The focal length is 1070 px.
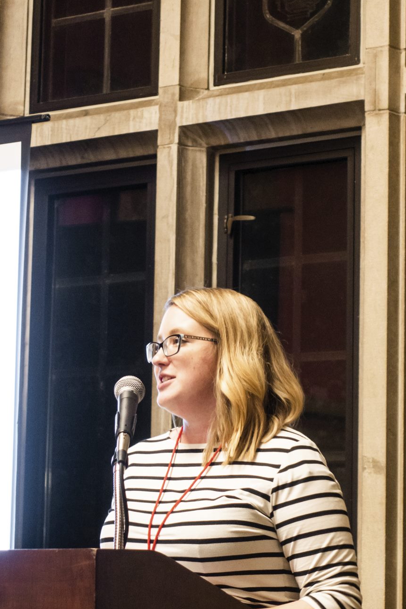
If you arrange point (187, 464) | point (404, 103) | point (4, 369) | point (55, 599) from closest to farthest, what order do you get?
1. point (55, 599)
2. point (187, 464)
3. point (4, 369)
4. point (404, 103)

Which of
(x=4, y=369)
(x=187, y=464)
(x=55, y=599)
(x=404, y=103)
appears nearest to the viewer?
(x=55, y=599)

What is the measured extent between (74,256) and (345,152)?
108 centimetres

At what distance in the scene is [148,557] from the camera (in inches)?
47.7

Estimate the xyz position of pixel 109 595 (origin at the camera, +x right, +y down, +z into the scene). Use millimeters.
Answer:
(-100, 312, 1131)

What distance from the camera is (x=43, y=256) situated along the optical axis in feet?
13.3

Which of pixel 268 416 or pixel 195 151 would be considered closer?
pixel 268 416

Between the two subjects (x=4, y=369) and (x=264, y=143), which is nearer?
(x=4, y=369)

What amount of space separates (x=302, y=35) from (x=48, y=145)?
1.00 meters

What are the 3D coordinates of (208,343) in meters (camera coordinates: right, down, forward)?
(0.01, 0.08, 2.18)

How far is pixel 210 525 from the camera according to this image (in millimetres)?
1892

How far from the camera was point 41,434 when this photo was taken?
3887mm

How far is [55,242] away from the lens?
4.06m

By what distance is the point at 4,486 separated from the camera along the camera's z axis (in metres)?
2.81

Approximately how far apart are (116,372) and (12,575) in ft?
8.79

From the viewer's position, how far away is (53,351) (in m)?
3.95

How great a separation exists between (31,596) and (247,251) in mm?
2686

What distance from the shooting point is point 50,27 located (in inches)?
165

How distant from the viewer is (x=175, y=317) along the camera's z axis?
222 cm

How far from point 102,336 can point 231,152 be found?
2.65ft

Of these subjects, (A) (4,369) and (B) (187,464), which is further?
(A) (4,369)

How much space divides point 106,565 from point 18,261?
1870 mm

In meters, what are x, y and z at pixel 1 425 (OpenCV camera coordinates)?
(-0.54, 0.32, 2.86)
